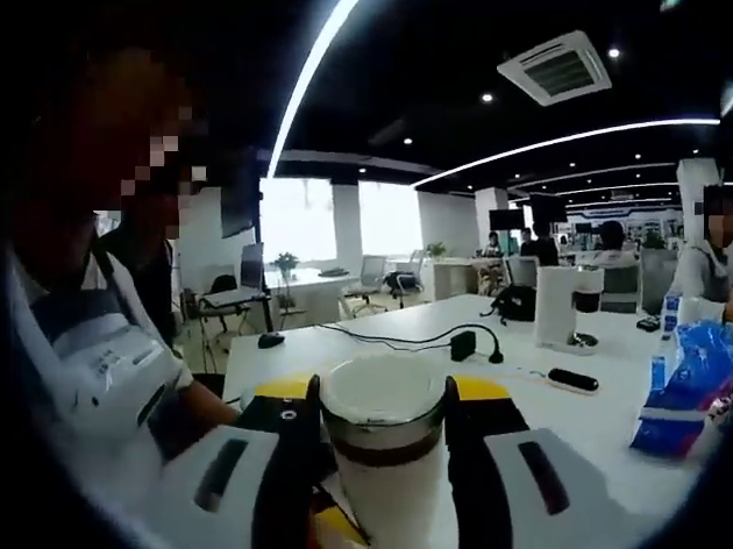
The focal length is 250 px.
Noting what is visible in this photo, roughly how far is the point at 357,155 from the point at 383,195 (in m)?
1.408

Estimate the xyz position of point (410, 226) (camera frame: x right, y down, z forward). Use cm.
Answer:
(105.0, -116.8, 578.6)

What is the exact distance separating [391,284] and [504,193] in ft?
13.766

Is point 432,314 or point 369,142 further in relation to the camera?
point 369,142

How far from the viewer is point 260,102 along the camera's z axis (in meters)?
2.323

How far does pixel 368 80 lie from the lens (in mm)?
2235

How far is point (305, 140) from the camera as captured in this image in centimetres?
363.0

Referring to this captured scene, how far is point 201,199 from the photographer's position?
354.7cm

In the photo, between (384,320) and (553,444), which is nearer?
(553,444)

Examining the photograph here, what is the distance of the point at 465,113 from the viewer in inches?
110.07

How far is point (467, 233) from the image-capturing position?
19.281ft

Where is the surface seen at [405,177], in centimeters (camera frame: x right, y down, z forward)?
(91.5, -232.2, 548.8)

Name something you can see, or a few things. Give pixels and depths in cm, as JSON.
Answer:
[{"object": "brown-banded lid", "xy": [382, 403], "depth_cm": 8.7}]

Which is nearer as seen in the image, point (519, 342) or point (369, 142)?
point (519, 342)

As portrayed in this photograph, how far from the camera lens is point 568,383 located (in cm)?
31.8

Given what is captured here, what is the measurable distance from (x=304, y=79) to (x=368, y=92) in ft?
3.403

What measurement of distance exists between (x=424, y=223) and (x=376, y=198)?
1.286 metres

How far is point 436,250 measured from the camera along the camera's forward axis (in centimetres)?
444.1
